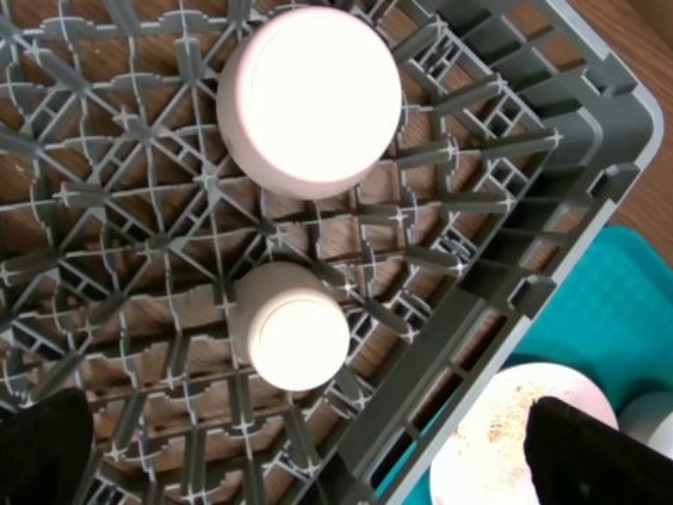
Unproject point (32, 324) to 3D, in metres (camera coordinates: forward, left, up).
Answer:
(0.301, 0.210, -0.050)

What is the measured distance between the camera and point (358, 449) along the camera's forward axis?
0.340 metres

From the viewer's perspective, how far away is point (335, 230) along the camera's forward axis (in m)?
0.358

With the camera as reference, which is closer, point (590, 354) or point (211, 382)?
point (211, 382)

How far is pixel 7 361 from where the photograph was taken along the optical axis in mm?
292

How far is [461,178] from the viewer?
37.8 centimetres

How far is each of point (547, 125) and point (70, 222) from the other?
37.0 cm

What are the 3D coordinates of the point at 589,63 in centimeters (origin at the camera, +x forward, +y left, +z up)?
(30.4, -16.4, 12.3)

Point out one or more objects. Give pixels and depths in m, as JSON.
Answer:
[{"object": "cup", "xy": [292, 330], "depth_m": 0.241}, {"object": "bowl", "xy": [310, 96], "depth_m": 0.254}]

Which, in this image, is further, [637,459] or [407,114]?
[407,114]

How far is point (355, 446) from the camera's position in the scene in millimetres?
346

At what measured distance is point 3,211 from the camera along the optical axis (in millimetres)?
290

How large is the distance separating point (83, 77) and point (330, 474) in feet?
1.130

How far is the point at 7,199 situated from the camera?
0.967 feet

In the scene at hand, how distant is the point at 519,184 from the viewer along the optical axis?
1.268 ft

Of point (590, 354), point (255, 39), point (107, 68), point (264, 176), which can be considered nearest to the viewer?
point (255, 39)

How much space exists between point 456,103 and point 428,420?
0.227 metres

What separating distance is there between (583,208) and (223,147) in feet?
0.834
